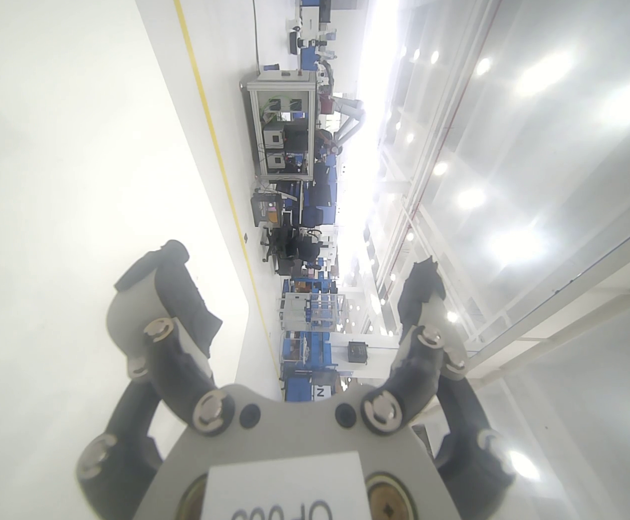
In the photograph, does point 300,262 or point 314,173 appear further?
point 300,262

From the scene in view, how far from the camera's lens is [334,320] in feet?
23.087

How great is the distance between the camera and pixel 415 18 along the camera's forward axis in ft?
15.529

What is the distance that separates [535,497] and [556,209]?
4722mm

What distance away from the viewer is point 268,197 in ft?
11.048

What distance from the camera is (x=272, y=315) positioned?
5040 millimetres

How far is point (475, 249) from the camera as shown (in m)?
4.972

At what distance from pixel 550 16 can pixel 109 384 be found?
18.719 feet

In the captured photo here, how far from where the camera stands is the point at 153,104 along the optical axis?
351 mm

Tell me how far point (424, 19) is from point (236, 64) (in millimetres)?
4785

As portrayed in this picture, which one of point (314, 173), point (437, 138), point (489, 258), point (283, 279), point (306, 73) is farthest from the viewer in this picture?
point (283, 279)

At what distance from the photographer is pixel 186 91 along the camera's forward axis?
5.159 feet

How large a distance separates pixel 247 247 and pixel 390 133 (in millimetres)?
5380

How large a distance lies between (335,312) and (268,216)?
4.453 m

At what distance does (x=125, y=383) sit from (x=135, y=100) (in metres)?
0.416

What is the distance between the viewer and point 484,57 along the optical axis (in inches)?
160.91

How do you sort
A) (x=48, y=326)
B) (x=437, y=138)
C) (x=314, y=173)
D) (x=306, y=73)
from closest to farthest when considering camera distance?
(x=48, y=326)
(x=306, y=73)
(x=314, y=173)
(x=437, y=138)

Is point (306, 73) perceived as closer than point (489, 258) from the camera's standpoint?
Yes

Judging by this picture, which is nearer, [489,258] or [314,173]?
[314,173]

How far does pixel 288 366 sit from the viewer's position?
6.289 m

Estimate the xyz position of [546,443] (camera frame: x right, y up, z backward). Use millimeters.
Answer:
(4096, -3261, -4216)

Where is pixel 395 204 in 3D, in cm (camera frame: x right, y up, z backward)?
(239.8, 165.3, -679.6)

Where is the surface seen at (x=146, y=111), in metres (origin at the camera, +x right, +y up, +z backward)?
(-0.268, 0.235, -0.336)
